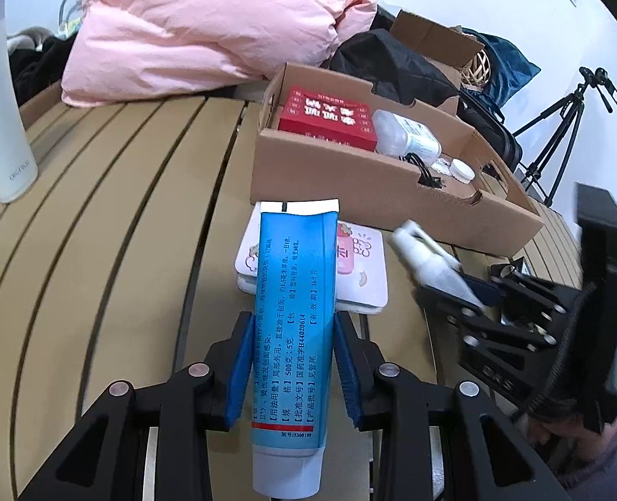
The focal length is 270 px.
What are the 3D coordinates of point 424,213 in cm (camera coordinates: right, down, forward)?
(9.6, -3.0, 20.9)

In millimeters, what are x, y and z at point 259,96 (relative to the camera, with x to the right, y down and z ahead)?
(-66, -216, 334)

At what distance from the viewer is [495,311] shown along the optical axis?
0.690 ft

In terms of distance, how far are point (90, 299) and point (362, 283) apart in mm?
179

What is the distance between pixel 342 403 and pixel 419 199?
154mm

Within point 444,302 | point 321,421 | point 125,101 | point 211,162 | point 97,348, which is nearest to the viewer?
point 321,421

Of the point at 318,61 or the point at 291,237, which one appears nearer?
the point at 291,237

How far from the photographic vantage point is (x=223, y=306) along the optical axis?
6.23 inches

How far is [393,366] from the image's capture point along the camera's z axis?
0.256 feet

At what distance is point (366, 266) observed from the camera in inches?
7.28

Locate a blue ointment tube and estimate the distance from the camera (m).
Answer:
(295, 313), 0.108 m

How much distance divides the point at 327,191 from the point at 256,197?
0.173 feet

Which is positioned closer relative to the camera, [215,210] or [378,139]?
[215,210]

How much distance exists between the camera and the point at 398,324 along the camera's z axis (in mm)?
181

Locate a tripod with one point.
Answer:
[561, 136]

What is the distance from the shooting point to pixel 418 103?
0.314 meters

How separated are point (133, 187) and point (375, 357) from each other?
0.220m

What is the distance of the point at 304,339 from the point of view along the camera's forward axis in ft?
0.349

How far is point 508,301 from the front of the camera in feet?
0.665
